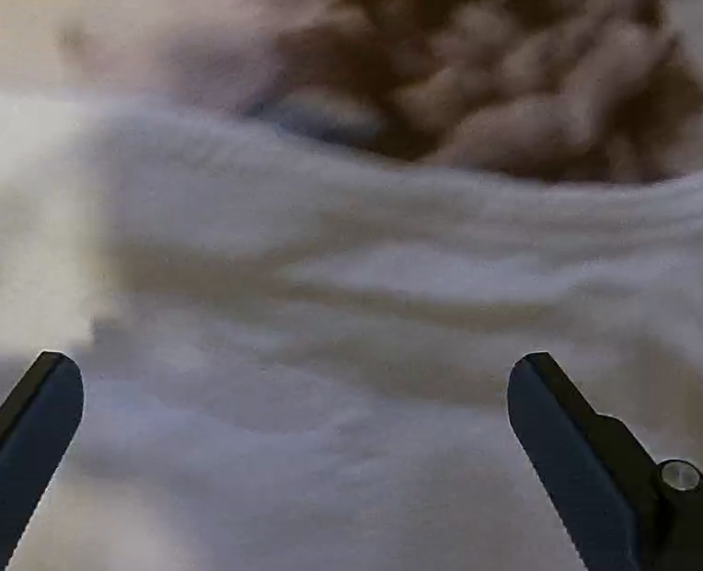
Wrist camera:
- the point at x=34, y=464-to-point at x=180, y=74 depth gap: 0.055 m
